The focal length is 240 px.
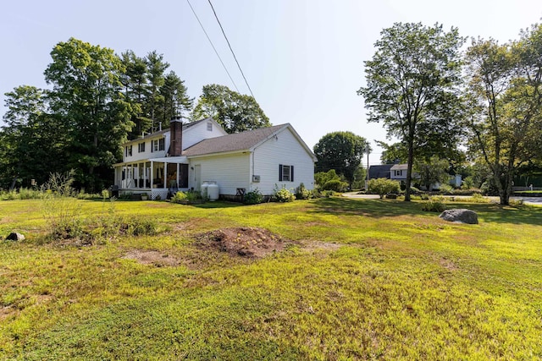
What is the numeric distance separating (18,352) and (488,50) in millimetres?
25596

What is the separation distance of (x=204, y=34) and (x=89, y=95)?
22670mm

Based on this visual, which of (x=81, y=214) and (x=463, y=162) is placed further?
(x=463, y=162)

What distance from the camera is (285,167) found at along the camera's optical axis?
1738 cm

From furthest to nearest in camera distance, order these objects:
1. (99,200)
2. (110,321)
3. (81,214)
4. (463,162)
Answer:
(463,162), (99,200), (81,214), (110,321)

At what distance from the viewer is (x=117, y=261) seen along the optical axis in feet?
14.1

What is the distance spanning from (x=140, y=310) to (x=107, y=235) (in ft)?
12.6

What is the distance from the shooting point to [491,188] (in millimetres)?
31031

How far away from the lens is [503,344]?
2320mm

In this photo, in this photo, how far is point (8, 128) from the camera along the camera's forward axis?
25.2 meters

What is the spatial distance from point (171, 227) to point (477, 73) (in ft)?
76.7

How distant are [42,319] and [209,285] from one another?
1787 millimetres

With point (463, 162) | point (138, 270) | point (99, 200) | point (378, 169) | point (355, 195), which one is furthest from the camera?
point (378, 169)

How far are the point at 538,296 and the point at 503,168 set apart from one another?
25.1 m

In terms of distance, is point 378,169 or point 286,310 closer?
point 286,310

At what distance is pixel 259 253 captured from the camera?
4.95 metres

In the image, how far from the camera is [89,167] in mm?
24453

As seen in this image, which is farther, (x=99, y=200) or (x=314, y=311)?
(x=99, y=200)

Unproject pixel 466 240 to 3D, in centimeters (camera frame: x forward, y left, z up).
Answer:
(631, -509, -157)

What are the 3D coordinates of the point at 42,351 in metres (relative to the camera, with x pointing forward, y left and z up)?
(2.12, 2.00, -1.50)

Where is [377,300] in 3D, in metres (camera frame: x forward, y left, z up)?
(3.10, -1.36, -1.54)

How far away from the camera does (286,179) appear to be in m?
17.4

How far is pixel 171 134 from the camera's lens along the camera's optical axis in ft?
64.2
